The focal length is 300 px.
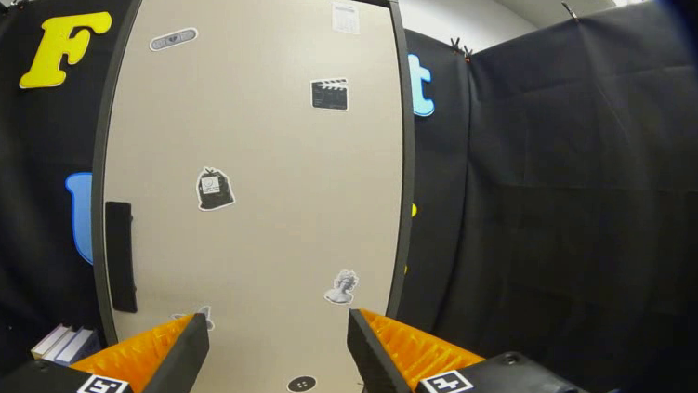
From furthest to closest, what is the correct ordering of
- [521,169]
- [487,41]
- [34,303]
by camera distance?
[487,41], [521,169], [34,303]

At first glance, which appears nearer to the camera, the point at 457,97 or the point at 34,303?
the point at 34,303

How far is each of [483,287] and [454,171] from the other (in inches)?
18.68

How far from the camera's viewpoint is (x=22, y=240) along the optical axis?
424mm

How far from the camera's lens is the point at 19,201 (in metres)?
0.422

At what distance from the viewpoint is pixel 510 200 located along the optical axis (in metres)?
0.916

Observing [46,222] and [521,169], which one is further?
[521,169]

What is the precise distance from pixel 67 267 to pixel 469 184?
48.94 inches

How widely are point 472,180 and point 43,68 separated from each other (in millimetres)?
1395

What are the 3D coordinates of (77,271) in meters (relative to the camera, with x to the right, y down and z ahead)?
(-0.646, 0.229, 0.505)

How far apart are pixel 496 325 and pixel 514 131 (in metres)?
0.740

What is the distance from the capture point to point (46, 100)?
1.470 feet

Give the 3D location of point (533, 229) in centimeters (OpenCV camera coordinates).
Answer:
(59.6, 11.9, 84.0)

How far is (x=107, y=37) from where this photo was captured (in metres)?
0.501

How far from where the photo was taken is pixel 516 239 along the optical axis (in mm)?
891

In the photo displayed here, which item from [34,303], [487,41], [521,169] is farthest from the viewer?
[487,41]

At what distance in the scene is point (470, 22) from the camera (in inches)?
50.00

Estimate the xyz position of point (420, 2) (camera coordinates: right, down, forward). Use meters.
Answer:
(0.410, -1.033, 1.148)

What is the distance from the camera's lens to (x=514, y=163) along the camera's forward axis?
90.5 centimetres

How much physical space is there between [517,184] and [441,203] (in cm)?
27.2

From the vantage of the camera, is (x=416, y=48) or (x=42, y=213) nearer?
(x=42, y=213)

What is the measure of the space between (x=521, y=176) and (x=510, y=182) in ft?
0.150

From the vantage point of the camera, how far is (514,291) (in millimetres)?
865
